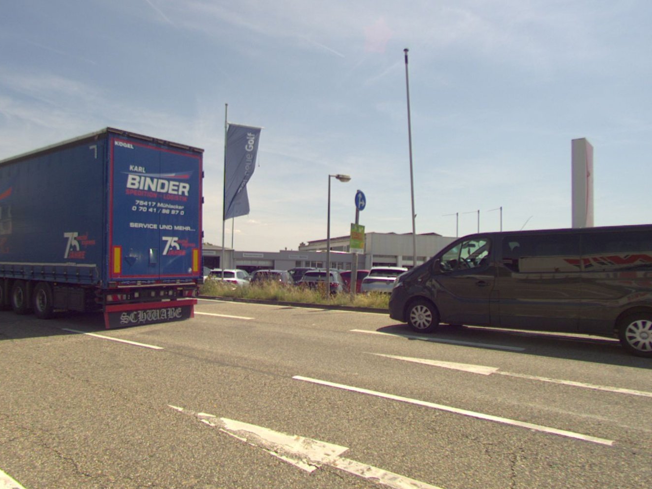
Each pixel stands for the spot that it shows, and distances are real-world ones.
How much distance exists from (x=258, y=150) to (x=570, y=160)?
465 inches

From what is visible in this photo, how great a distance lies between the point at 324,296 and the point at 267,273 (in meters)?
2.99

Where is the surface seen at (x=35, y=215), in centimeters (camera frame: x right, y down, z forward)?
(-698, -68, 1111)

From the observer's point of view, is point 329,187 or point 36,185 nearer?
point 36,185

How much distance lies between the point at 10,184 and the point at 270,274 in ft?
27.2

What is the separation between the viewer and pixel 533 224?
341 inches

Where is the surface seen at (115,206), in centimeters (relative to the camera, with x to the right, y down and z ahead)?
(-406, -72, 908)

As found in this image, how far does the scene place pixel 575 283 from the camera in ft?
26.9

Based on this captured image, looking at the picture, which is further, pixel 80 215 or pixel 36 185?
pixel 36 185

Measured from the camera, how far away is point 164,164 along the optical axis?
989 centimetres

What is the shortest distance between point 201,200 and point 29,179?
4491mm

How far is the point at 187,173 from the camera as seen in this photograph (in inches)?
411

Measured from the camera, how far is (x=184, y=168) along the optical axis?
406 inches

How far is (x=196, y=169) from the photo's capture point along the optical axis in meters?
10.6

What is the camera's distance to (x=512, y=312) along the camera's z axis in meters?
8.68

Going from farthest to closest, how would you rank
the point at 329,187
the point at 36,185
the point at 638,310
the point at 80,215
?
the point at 329,187, the point at 36,185, the point at 80,215, the point at 638,310

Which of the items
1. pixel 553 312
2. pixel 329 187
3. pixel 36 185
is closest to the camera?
pixel 553 312

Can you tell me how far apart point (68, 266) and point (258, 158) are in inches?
438

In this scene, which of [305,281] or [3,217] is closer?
[3,217]

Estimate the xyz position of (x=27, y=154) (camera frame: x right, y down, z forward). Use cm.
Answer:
(-737, -215, 1138)

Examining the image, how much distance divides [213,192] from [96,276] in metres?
3.17

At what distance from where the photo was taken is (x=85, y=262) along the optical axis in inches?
385

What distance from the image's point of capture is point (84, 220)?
9724mm
